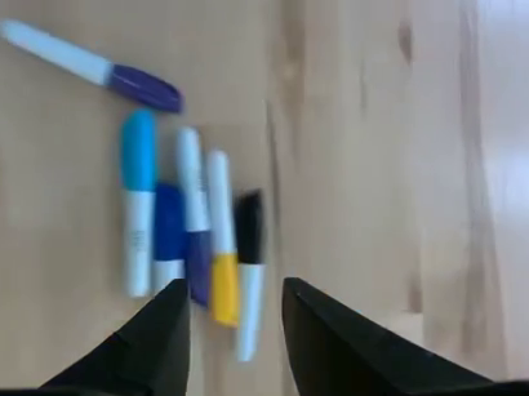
Swiping on a touchscreen showing this image from the white-capped teal marker at pixel (x=138, y=127) straight over to the yellow-capped marker at pixel (x=225, y=301), would the swipe go left or right? right
Suppose the image is mirrored across its horizontal midline. Is the white-capped teal marker at pixel (x=138, y=127) then right or left of centre? left
